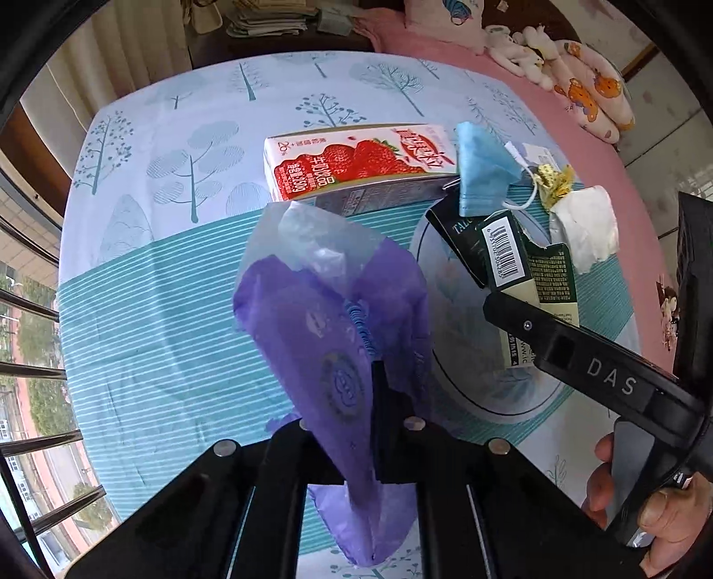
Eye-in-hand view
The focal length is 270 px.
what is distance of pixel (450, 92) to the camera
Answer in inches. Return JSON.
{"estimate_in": 10}
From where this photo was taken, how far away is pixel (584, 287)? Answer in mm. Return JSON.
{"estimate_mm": 234}
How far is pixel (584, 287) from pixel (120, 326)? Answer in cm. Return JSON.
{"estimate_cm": 43}
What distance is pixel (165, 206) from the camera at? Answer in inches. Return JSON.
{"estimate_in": 6}
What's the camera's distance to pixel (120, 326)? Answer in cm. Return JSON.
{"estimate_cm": 13}
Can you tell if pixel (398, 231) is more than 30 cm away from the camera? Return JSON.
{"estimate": false}
